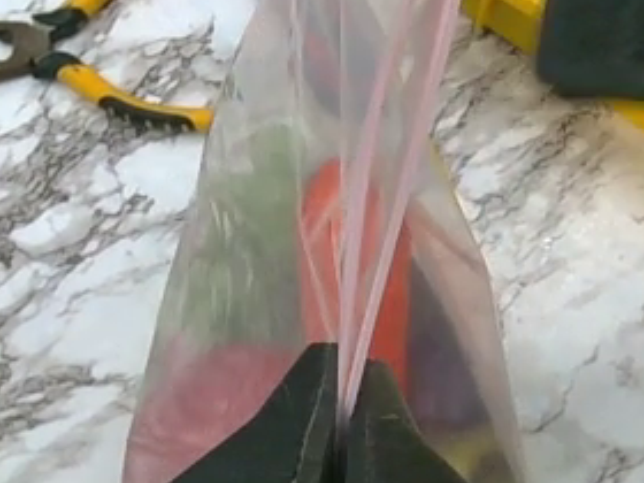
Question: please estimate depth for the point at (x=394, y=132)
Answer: Approx. 135 millimetres

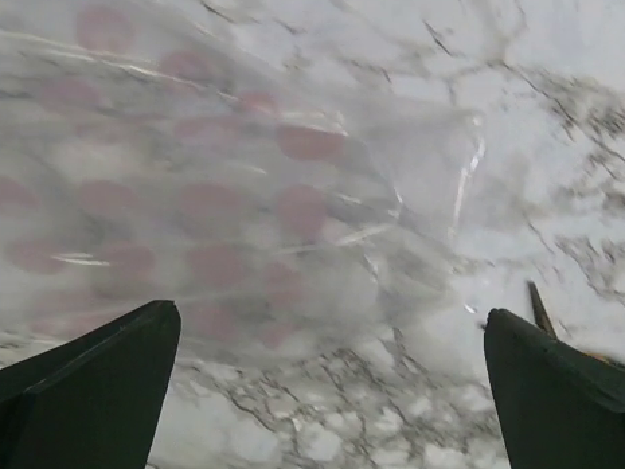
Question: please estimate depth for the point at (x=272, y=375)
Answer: Approx. 313 millimetres

